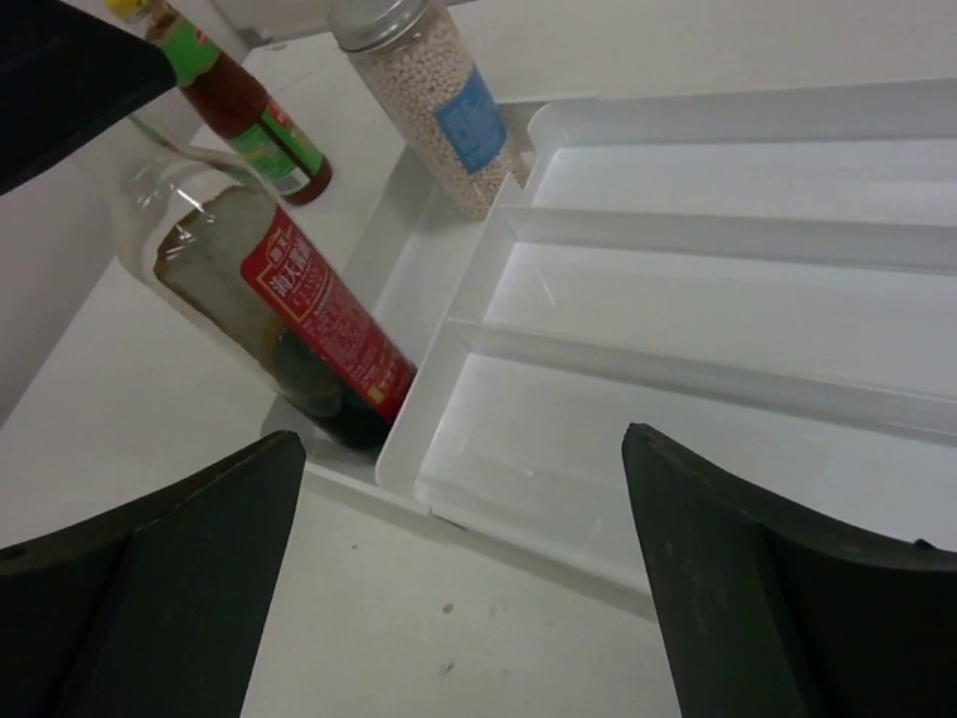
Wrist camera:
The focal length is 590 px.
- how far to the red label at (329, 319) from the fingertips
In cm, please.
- 14.2 cm.
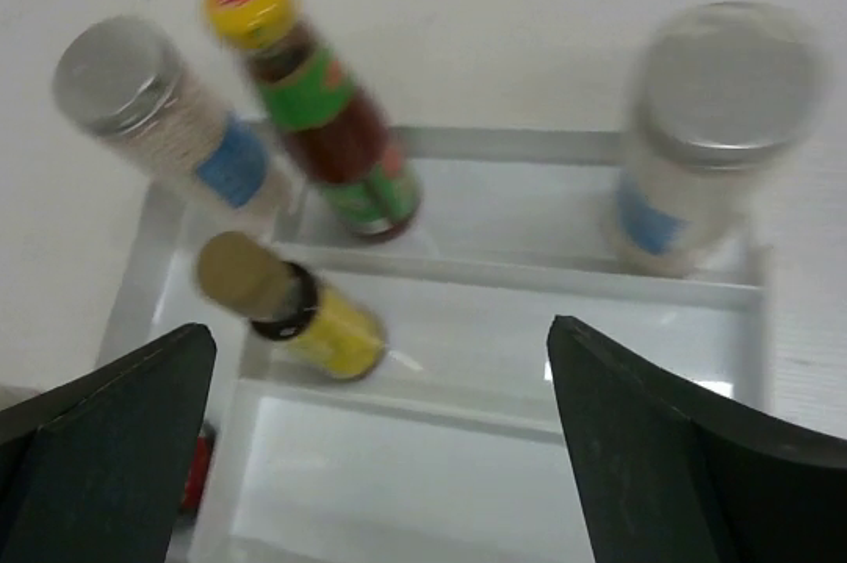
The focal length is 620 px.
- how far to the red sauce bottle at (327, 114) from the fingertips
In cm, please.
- 14.0 cm.
